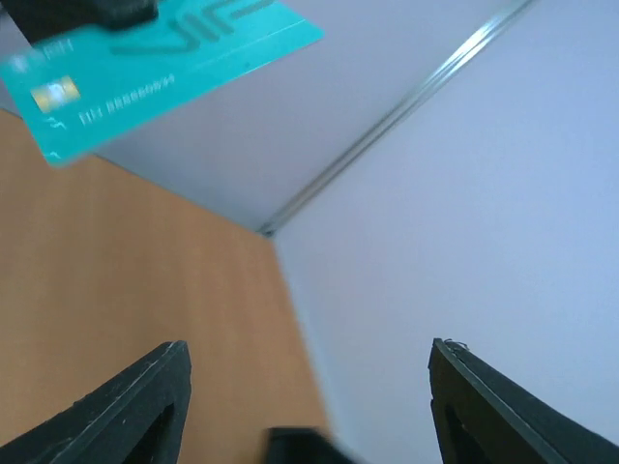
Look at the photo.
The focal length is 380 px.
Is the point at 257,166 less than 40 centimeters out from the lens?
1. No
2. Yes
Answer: 1
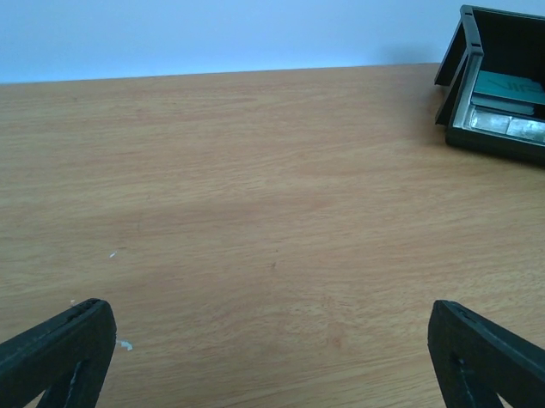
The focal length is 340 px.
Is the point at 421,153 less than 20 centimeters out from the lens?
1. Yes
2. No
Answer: 2
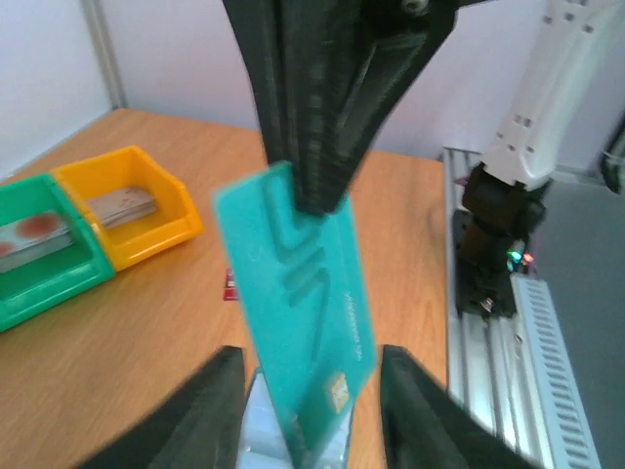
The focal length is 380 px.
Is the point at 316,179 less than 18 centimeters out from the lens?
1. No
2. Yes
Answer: 2
